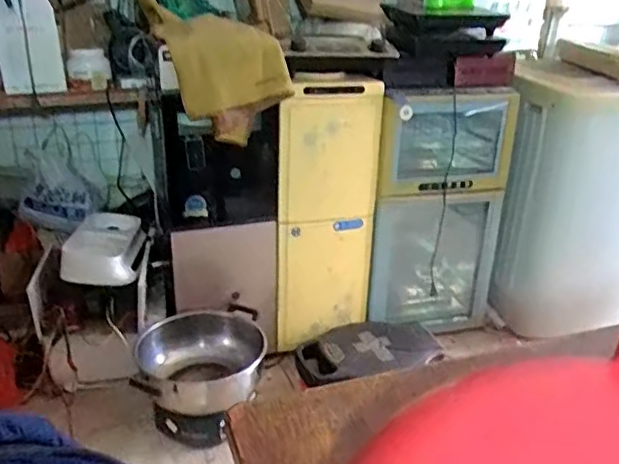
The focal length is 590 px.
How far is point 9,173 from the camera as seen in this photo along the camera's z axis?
2.120 meters

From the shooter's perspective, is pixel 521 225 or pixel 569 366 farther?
pixel 521 225

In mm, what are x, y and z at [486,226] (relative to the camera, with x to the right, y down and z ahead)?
(569, -18, 1917)

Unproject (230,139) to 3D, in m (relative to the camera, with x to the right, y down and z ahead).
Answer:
(-0.210, -0.245, 1.578)

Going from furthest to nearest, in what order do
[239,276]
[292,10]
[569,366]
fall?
[292,10] → [239,276] → [569,366]

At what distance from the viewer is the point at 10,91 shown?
1.775 meters

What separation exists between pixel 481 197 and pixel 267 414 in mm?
1584

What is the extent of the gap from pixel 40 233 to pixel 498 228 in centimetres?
153.5

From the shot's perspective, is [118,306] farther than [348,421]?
Yes

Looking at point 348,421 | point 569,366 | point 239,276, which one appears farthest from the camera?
point 239,276

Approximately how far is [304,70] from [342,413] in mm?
1263

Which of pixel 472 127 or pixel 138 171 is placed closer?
pixel 472 127

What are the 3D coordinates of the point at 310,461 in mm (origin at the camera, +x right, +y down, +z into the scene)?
(1, 149, 386)

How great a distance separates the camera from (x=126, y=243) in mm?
1641

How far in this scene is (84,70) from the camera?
70.96 inches

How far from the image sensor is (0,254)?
172.6 centimetres

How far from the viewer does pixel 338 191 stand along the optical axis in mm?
1718

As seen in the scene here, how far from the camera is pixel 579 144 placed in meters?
1.781

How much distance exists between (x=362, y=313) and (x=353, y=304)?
0.194 feet

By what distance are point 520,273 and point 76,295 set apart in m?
1.385

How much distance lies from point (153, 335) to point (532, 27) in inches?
75.13

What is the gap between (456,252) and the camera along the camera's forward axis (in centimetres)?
199.8

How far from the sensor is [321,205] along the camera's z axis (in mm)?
1731
